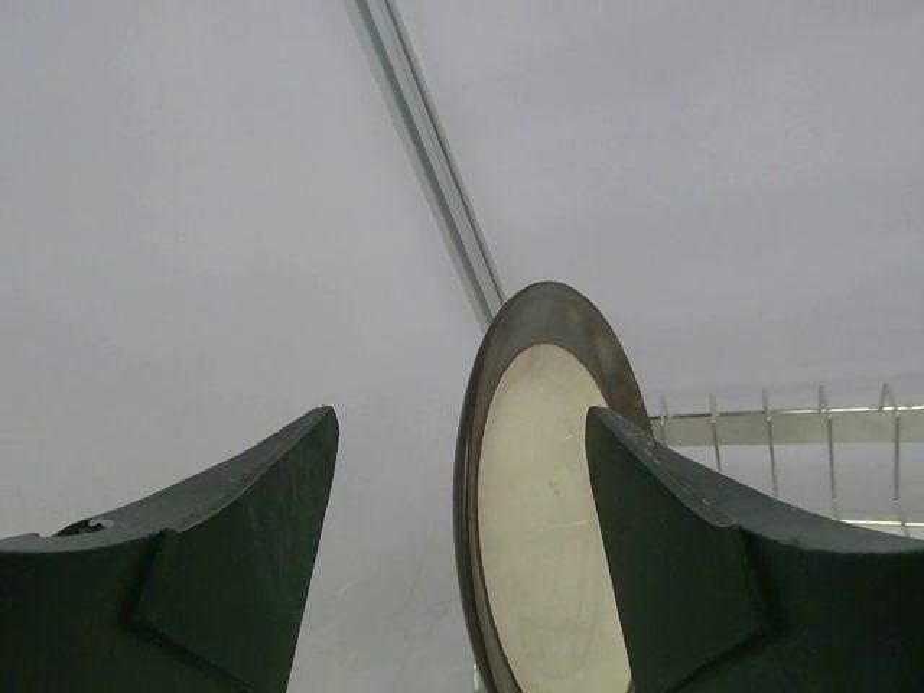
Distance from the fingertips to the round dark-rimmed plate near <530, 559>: 106 millimeters.
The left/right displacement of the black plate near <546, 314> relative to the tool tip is 37 millimeters right.
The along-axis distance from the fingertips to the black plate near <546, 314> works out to 89 millimeters.
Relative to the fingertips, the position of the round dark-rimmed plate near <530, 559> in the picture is lower.
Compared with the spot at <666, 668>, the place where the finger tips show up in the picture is higher.
